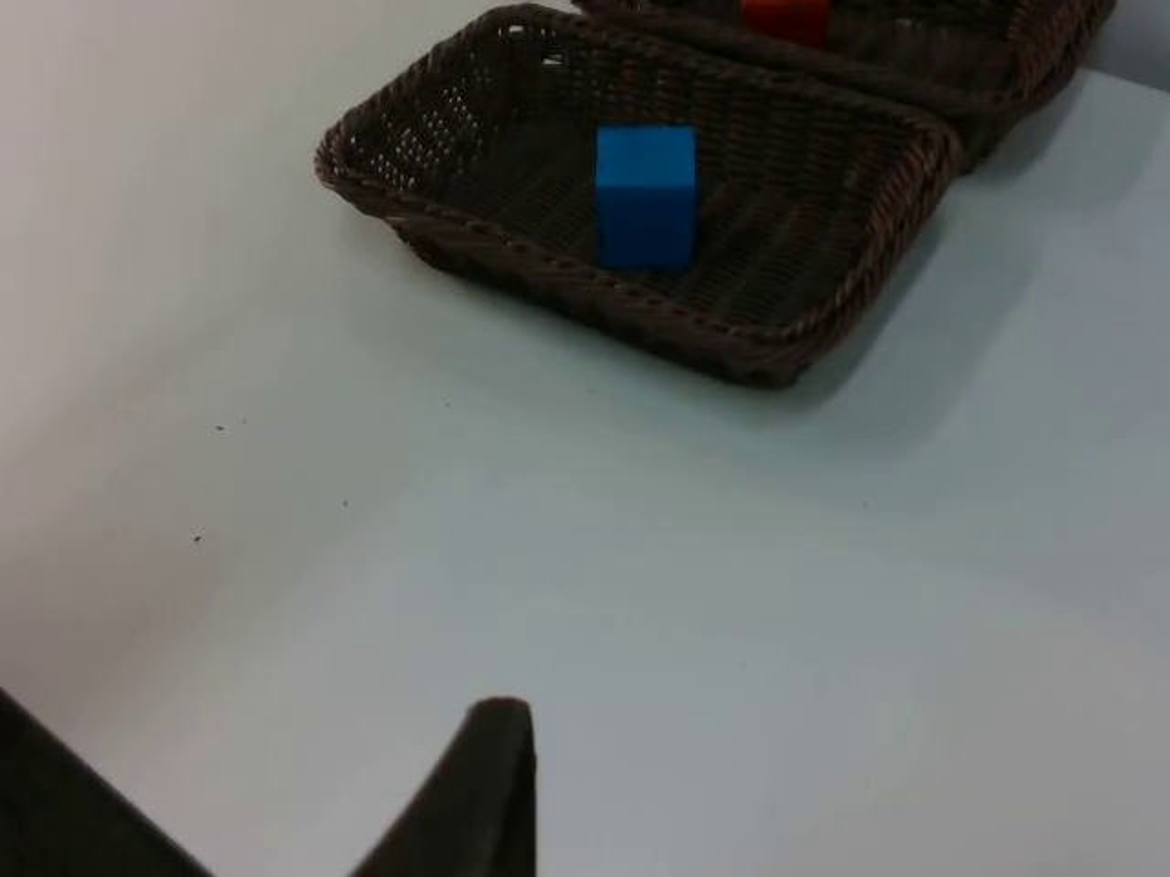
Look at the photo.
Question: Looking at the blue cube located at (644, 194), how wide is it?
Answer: approx. 4.9 centimetres

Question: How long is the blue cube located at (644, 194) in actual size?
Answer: approx. 6.9 centimetres

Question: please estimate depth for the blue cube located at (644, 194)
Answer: approx. 53.8 centimetres

